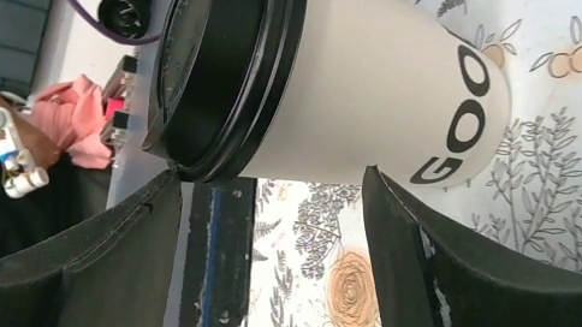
1. If the gripper moves 2 cm in the direction it points, is it still short of the black lid near (235, 28), or not?
No
2. Within 3 cm, is the end effector aimed at the black lid near (235, 28)?
No
3. How far do the fingertips need to slide left or right to match up with the cup near (298, 72)?
Looks like 0.6 cm right.
4. How far is it, along the gripper's heading, from the fingertips to the cup near (298, 72)?
0.6 cm more.
